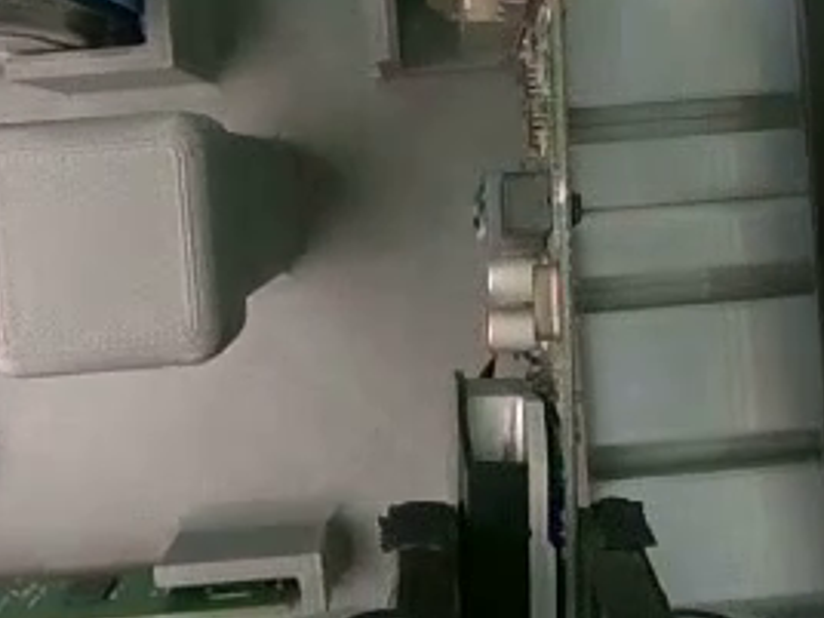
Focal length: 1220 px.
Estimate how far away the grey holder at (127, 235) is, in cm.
13.7
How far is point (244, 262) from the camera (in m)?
0.161
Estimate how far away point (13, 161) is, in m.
0.135
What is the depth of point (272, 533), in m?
0.272
